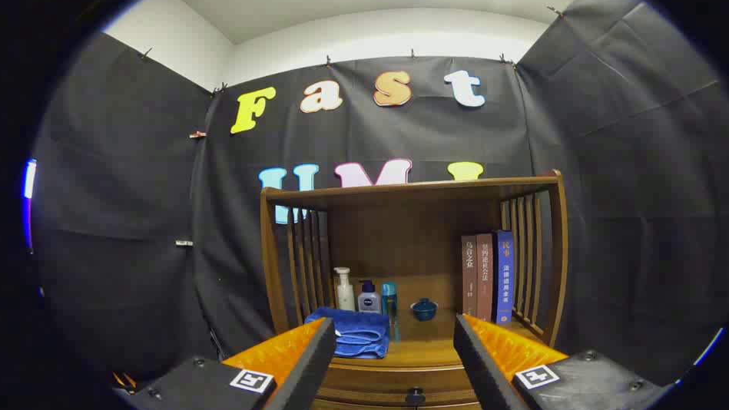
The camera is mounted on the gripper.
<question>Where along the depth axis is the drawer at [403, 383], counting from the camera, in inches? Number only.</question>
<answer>13.6</answer>
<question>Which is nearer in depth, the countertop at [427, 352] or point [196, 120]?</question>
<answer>countertop at [427, 352]</answer>
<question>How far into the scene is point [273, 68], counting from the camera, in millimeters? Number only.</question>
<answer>1402</answer>
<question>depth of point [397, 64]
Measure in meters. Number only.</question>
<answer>1.257</answer>
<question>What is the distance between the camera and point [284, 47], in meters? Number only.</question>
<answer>1.437</answer>
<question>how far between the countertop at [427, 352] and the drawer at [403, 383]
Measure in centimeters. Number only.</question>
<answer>9.7</answer>
